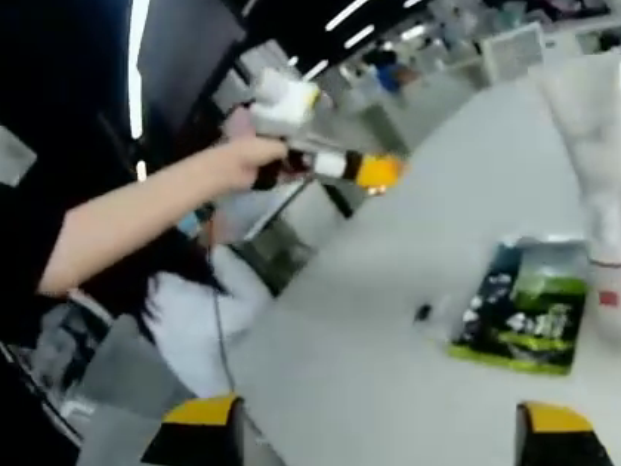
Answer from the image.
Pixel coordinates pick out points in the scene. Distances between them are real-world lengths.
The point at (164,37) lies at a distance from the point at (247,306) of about 722 millimetres.
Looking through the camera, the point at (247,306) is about 679 millimetres away.
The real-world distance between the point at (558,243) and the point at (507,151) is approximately 295 millimetres.
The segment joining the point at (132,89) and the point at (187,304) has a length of 3186 millimetres.
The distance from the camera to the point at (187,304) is 640 millimetres.
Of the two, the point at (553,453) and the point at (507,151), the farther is the point at (507,151).
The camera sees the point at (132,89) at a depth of 2734 millimetres.
